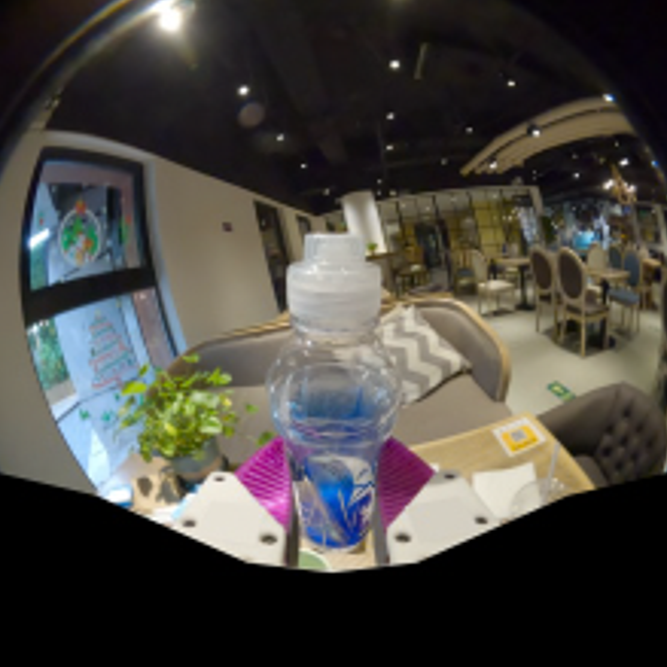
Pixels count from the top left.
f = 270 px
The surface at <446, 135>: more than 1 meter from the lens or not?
yes
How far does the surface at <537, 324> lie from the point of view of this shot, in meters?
~2.47 meters
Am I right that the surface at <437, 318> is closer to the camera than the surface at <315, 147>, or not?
yes
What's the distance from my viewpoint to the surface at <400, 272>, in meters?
~4.93 meters
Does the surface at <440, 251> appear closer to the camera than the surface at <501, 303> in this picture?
no
